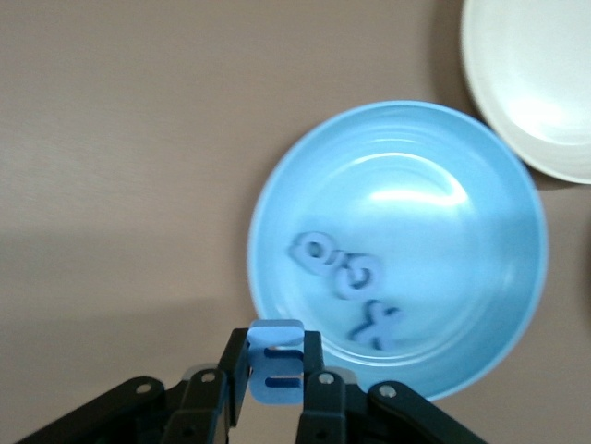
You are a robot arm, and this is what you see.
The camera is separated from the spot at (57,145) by 23.0 cm.
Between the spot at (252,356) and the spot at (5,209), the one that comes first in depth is the spot at (252,356).
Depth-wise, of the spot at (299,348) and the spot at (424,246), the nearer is the spot at (299,348).
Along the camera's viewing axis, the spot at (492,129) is 23.1 cm out.
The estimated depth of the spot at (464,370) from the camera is 24.2 cm.
